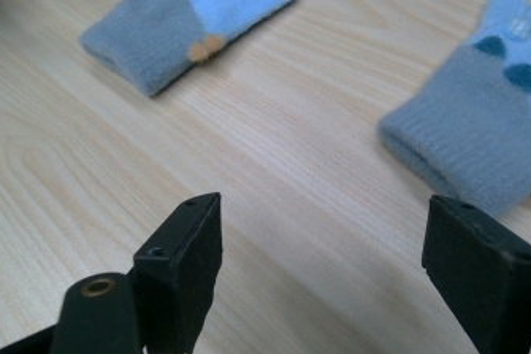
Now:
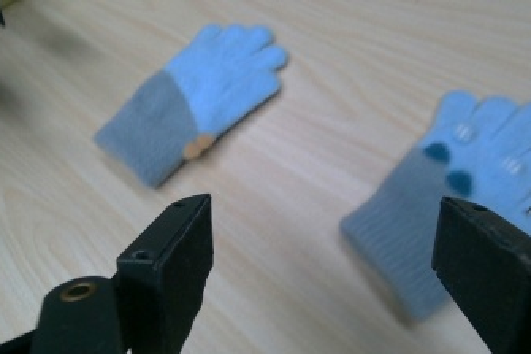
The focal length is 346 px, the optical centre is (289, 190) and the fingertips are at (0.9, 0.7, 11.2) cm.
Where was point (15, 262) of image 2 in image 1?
out of view
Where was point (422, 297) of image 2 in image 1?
[489, 194]
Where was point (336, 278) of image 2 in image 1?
[375, 187]
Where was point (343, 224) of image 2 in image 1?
[384, 122]
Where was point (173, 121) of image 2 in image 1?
[176, 21]
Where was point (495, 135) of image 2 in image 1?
out of view
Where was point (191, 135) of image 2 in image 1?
[197, 36]
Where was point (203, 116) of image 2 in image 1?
[211, 17]
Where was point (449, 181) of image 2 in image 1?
[507, 76]
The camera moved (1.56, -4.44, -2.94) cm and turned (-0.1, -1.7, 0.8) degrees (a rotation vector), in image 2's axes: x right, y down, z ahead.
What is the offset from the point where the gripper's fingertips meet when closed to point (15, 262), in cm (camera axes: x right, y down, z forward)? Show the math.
Same point in image 1: out of view, so can't triangulate
Depth ≈ 19.2 cm
Right of the camera ≈ -15.4 cm
Down from the camera ≈ 4.1 cm
From the fingertips = (right, down, depth) - fingertips = (-15.4, 4.1, 19.2) - (0.9, 0.7, 11.2) = (-16.3, 3.4, 8.0) cm
If I closed now, would that point be between the fingertips? no
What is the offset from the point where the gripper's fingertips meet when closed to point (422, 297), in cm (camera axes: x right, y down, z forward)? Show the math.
Same point in image 1: (489, 194)
Lens distortion: small
Corrected for the turn = (489, 194) rotated by (0.1, 1.7, -0.8) degrees = (503, 191)
Shift in y = 191 - 297 = -106 px
Pixels from centre = 191 - 190 = 1 px
Depth = (focal length * move down - pixels from centre * move ahead) / shift = (346 * (-4.44) - 1 * (-2.94)) / (-106) = (-1536.24 - (-2.94)) / (-106) = -1533.3 / (-106) = 14.5 cm
Right of the camera = (x - centre x) * depth / focal length = (422 - 289) * 14.5 / 346 = 5.6 cm
Down from the camera = (y - centre y) * depth / focal length = (297 - 190) * 14.5 / 346 = 4.5 cm
From the fingertips = (right, down, depth) - fingertips = (5.6, 4.5, 14.5) - (0.9, 0.7, 11.2) = (4.7, 3.8, 3.3) cm
If I closed now, would that point be between the fingertips? no
